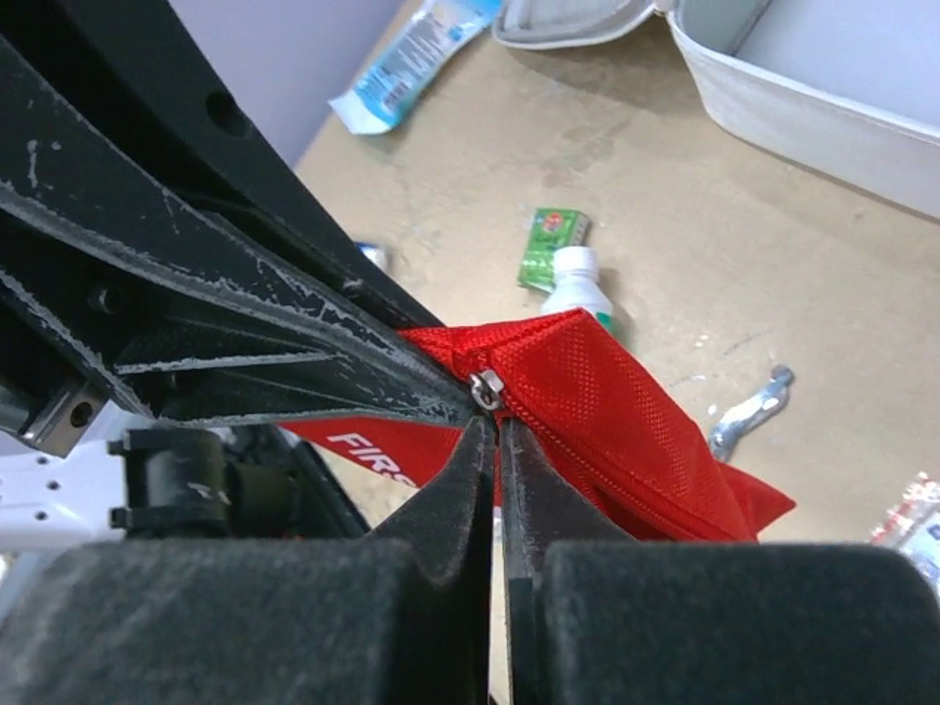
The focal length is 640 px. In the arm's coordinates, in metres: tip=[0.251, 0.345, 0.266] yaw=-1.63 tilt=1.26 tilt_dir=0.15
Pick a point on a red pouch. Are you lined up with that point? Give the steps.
Red pouch: at (620, 439)
Where the gripper would land if lowered straight down: (744, 505)
Offset right in the picture ≈ 0.027 m, after correcting for the viewing angle (in raw pixels, the point is left of the landing spot)
Offset up in the picture ≈ -0.004 m
Picture right, in the arm's axes = (cos(yaw), sin(yaw)) = (cos(-1.63), sin(-1.63)) = (-0.059, -0.998)
Picture up, in the arm's axes = (-sin(yaw), cos(yaw)) = (0.998, -0.059)
Move = offset right × picture right + offset up × picture up = 0.027 × (-0.059, -0.998) + (-0.004) × (0.998, -0.059) = (-0.006, -0.027) m
New position = tip + move = (0.251, 0.345) + (-0.006, -0.027) = (0.245, 0.318) m
Distance to move = √((-0.006)² + (-0.027)²) = 0.028 m
Lined up (within 0.02 m)? 0.028 ≥ 0.02, so no
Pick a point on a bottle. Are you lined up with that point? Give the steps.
Bottle: at (569, 282)
Where the gripper would land if lowered straight down: (744, 505)
Offset right in the picture ≈ -0.082 m
Offset up in the picture ≈ 0.138 m
Picture right, in the arm's axes = (cos(yaw), sin(yaw)) = (cos(-1.63), sin(-1.63)) = (-0.059, -0.998)
Picture up, in the arm's axes = (-sin(yaw), cos(yaw)) = (0.998, -0.059)
Move = offset right × picture right + offset up × picture up = -0.082 × (-0.059, -0.998) + 0.138 × (0.998, -0.059) = (0.143, 0.074) m
New position = tip + move = (0.251, 0.345) + (0.143, 0.074) = (0.394, 0.419) m
Distance to move = √(0.143² + 0.074²) = 0.161 m
Lined up (within 0.02 m)? 0.161 ≥ 0.02, so no
